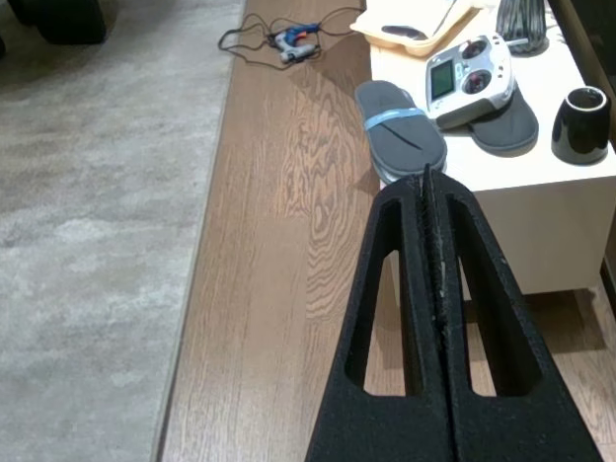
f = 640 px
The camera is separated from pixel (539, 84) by 1.11 meters.
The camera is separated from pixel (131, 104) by 1.98 meters.
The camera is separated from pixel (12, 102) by 2.09 meters.
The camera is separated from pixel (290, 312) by 1.38 meters.
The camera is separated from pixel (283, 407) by 1.23 meters.
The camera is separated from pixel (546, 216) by 1.03 meters.
